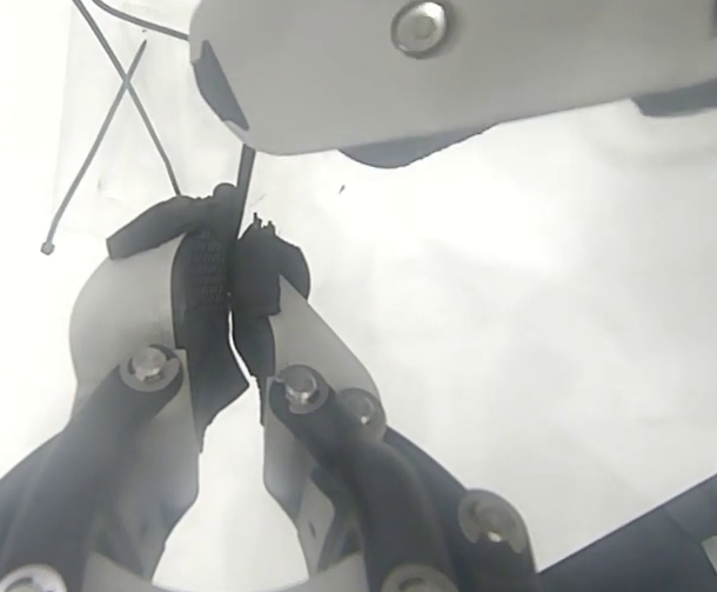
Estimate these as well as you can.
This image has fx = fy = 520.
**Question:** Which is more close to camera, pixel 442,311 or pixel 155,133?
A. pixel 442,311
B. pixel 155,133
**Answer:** B.

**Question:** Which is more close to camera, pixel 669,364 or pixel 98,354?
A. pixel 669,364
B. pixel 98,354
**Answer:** B.

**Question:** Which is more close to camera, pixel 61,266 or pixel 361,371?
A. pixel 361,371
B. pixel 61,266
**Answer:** A.

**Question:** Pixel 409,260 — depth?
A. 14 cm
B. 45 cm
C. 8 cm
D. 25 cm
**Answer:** D.

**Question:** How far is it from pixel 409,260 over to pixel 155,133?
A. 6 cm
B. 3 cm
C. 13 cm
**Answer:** C.

